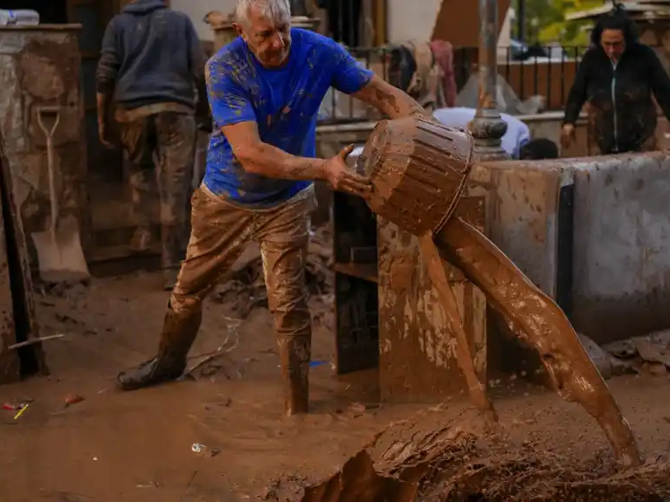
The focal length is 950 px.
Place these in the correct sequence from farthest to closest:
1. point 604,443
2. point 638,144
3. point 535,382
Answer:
point 638,144, point 535,382, point 604,443

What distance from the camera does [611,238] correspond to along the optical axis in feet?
15.9

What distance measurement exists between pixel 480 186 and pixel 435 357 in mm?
901

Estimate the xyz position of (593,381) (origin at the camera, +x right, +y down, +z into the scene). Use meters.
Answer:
(0.90, 0.46, 3.29)

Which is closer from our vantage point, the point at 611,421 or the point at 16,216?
the point at 611,421

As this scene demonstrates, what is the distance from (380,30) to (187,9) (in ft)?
8.32

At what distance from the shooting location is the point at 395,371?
14.5 feet

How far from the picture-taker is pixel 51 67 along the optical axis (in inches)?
268

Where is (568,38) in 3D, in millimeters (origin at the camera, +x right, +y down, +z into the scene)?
(4924, -4483, 19981)

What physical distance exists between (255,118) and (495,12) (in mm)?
2498

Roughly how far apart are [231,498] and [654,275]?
2.74m

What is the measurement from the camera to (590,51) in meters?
6.33

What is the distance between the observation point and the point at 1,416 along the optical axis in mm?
4443

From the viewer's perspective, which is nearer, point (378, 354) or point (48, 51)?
point (378, 354)

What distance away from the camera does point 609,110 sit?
6261mm

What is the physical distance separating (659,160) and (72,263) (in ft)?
13.6

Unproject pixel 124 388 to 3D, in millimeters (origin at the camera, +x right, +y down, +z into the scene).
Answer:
(-1035, 675, 4730)

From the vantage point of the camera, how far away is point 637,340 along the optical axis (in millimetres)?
4986

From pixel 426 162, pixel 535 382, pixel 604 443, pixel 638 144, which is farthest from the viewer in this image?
pixel 638 144

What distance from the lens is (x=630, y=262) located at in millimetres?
4957

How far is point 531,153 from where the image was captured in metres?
7.15

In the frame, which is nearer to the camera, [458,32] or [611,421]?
[611,421]

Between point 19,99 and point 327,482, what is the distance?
4574 mm
